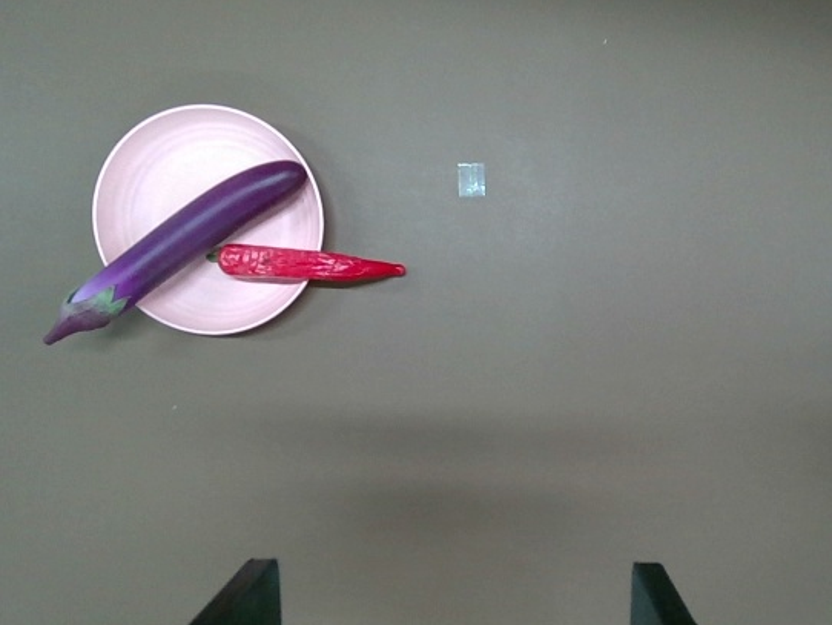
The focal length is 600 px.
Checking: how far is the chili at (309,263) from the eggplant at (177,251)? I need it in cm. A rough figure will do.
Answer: Estimated: 11 centimetres.
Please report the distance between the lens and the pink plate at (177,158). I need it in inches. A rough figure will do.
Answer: I'd estimate 21 inches.
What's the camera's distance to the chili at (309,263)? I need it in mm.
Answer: The chili at (309,263) sits about 516 millimetres away.
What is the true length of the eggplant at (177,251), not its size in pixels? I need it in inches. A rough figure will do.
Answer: Somewhere around 10 inches.
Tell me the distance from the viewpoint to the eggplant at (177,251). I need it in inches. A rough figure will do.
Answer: Its depth is about 20 inches.
